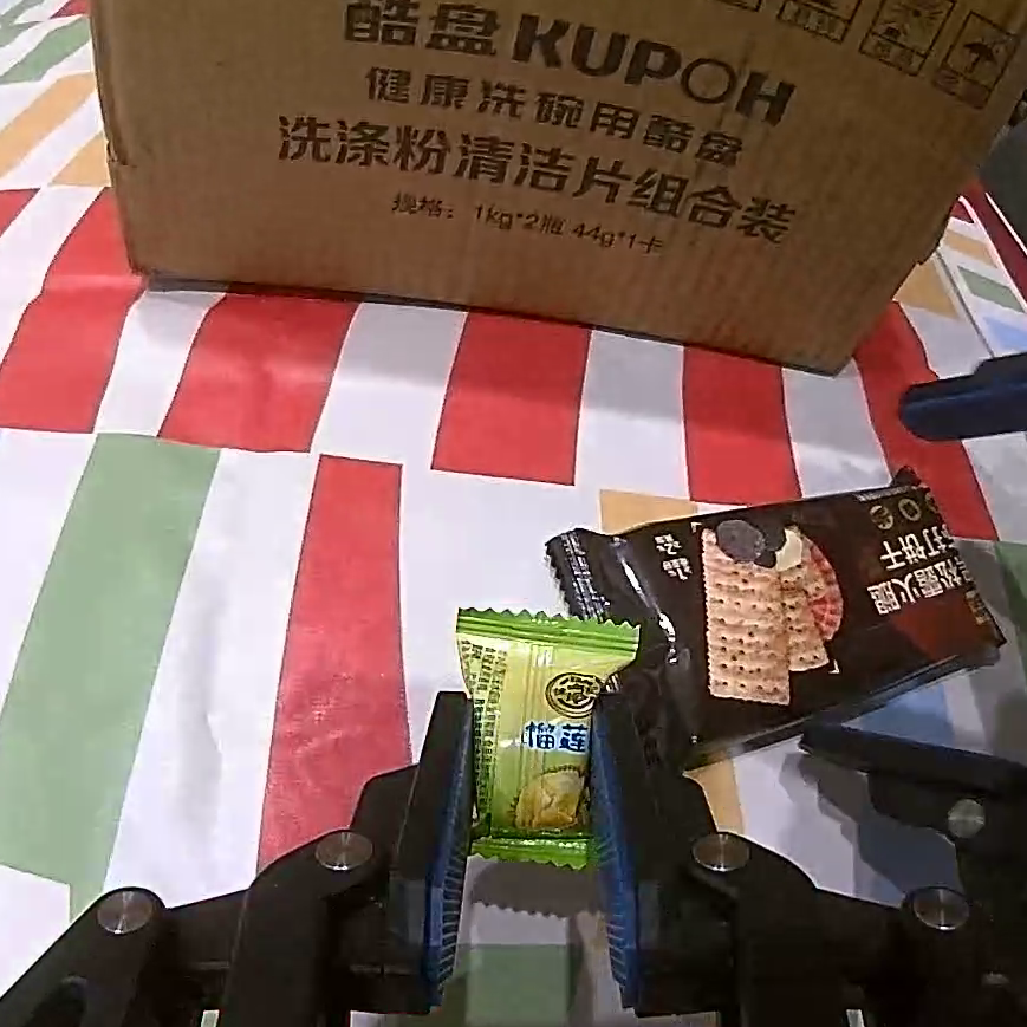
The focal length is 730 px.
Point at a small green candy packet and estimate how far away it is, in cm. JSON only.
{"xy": [540, 734], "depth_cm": 11.2}
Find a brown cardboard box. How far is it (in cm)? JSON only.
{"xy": [540, 84], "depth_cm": 14.4}
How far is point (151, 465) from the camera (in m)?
0.17
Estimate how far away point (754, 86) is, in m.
0.14
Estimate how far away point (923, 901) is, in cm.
6.6
